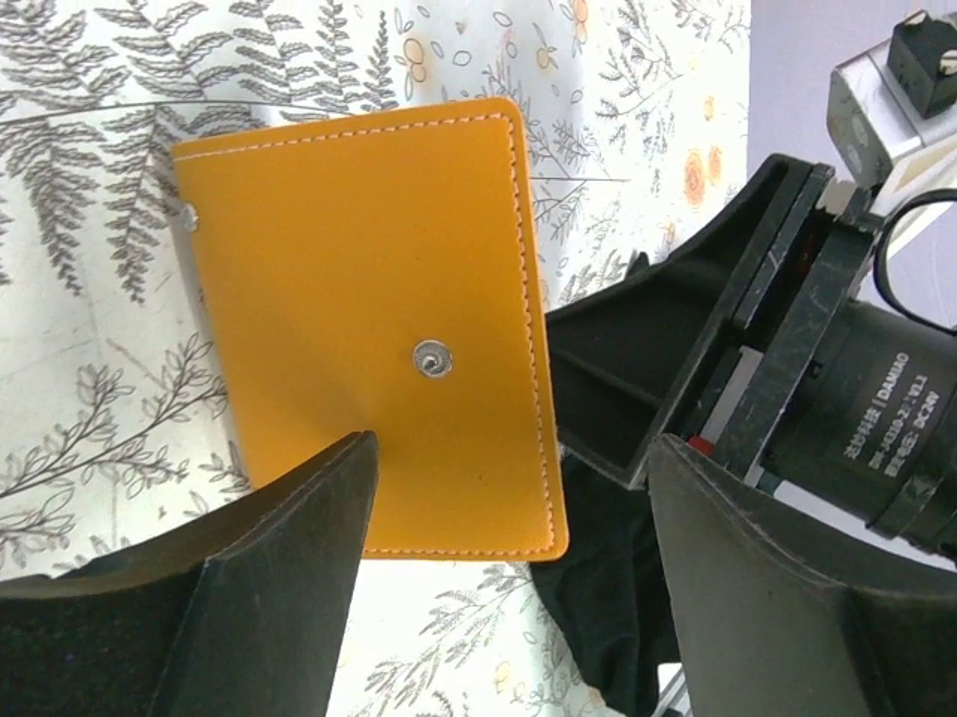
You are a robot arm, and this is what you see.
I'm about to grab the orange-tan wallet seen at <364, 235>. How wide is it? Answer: 79 millimeters
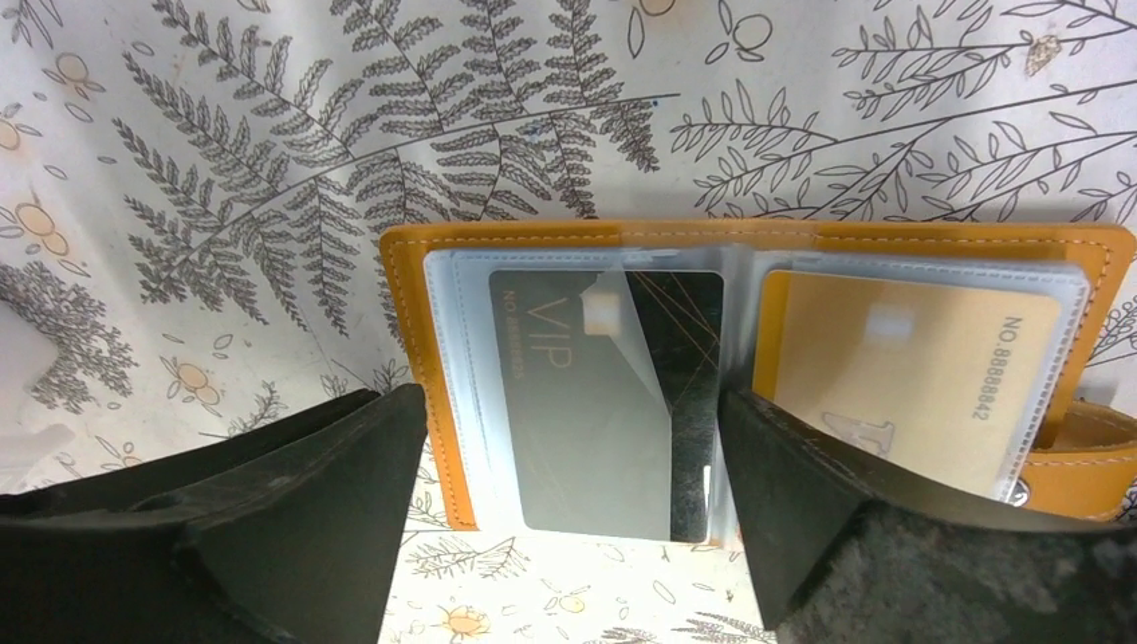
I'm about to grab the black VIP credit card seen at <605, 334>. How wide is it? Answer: 52 millimeters
